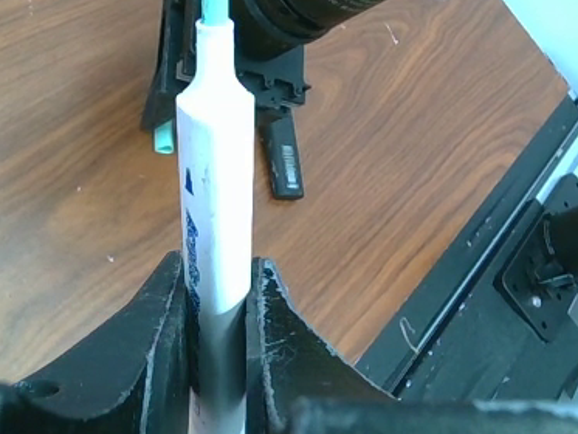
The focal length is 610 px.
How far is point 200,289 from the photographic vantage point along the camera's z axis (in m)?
0.11

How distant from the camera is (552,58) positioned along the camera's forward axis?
0.78 m

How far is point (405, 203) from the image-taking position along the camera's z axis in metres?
0.51

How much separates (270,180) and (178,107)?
342mm

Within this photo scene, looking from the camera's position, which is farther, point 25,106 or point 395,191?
point 395,191

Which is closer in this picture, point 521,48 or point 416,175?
point 416,175

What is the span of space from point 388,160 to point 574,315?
0.741 ft

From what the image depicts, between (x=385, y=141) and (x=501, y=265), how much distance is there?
0.15 meters

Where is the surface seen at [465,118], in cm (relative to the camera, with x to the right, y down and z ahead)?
(17.2, -9.7, 59.4)

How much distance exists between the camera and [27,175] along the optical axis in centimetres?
34.2

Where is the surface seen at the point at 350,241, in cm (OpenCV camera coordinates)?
(4.6, 1.7, 46.0)

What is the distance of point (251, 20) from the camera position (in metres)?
0.29

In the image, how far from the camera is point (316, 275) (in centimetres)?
43.2

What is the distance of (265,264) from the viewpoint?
134 millimetres

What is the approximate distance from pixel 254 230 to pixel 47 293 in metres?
0.14

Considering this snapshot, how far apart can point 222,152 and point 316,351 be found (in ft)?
0.11

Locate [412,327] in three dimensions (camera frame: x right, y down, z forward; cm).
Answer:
(9.3, 8.3, 46.9)

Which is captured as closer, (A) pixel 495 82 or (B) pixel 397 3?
(B) pixel 397 3

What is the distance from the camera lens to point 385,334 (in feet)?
1.48

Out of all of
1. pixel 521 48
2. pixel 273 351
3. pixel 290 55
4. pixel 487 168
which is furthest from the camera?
pixel 521 48

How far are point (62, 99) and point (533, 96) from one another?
1.714 feet

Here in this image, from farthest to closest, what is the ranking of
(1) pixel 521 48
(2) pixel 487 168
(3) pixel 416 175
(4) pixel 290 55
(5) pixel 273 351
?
(1) pixel 521 48, (2) pixel 487 168, (3) pixel 416 175, (4) pixel 290 55, (5) pixel 273 351

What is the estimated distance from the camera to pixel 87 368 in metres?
0.08
